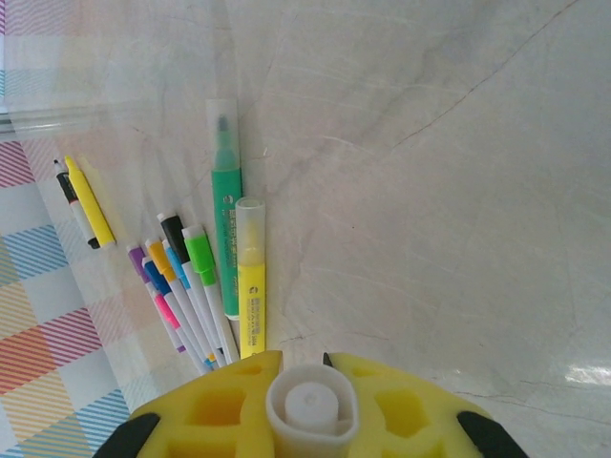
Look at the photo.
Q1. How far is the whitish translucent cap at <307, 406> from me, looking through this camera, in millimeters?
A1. around 67mm

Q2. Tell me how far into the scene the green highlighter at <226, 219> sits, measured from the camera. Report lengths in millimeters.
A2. around 205mm

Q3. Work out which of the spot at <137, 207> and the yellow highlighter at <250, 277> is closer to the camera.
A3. the yellow highlighter at <250, 277>

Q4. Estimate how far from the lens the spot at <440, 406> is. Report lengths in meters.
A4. around 0.064m

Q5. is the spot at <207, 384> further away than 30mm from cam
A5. yes

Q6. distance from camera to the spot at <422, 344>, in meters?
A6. around 0.149m

